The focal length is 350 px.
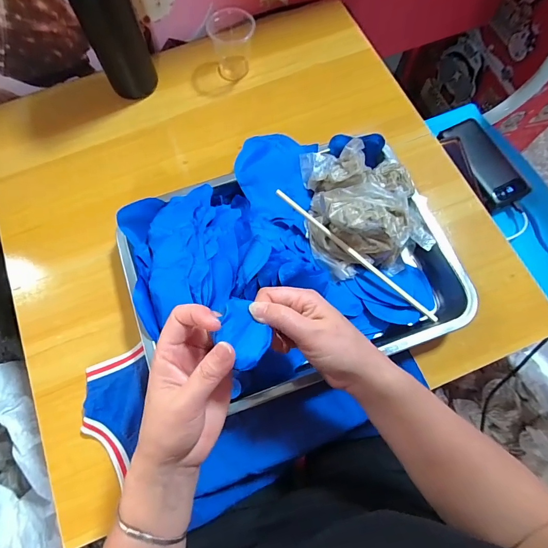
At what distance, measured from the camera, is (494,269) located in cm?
47.3

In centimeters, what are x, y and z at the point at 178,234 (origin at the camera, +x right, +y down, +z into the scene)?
(-10.9, -4.4, 39.2)

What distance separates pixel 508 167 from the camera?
2.165 ft

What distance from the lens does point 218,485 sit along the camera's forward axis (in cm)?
36.3

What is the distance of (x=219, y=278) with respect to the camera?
0.351 m

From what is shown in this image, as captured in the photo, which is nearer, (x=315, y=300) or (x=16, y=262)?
(x=315, y=300)

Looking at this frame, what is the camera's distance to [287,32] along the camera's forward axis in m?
0.646

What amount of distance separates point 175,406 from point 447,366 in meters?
0.326

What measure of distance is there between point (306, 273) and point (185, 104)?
0.360 metres

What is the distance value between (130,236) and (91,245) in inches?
3.04

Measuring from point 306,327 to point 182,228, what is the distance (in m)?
0.202

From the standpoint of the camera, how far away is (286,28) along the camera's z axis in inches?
25.59

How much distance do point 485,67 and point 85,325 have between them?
130.2 cm

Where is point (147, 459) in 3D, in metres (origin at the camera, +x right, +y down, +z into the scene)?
(-0.090, 0.132, 0.240)

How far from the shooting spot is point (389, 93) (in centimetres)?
58.4

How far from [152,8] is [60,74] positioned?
0.184 meters

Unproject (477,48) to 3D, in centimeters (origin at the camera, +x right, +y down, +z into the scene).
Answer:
(61.3, -68.4, 112.1)

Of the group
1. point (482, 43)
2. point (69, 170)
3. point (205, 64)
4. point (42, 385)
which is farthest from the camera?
point (482, 43)

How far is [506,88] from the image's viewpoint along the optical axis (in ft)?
3.489

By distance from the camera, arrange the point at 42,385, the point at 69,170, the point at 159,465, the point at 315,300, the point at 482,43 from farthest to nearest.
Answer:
the point at 482,43, the point at 69,170, the point at 42,385, the point at 315,300, the point at 159,465

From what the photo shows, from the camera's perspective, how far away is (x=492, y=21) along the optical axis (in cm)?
110.9

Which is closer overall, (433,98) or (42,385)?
(42,385)
